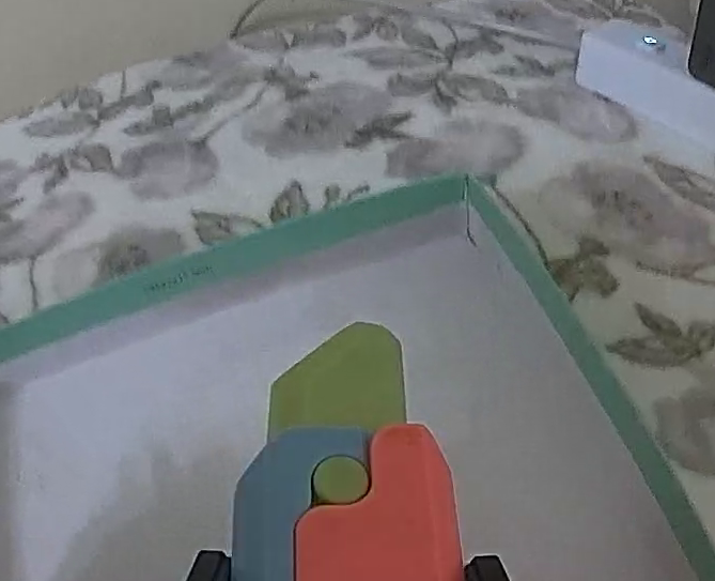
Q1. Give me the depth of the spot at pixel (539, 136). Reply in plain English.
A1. The depth at the spot at pixel (539, 136) is 0.309 m.

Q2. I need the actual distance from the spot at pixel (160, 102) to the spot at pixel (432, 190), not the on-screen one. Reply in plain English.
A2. From the spot at pixel (160, 102) to the spot at pixel (432, 190) it is 0.212 m.

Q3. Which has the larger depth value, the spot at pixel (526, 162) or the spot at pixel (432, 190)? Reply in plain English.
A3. Of the spot at pixel (526, 162) and the spot at pixel (432, 190), the camera is farther from the spot at pixel (526, 162).

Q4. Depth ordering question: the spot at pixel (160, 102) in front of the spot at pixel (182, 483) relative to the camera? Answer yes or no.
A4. No.

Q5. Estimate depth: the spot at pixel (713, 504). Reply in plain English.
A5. From the lens, the spot at pixel (713, 504) is about 0.177 m away.

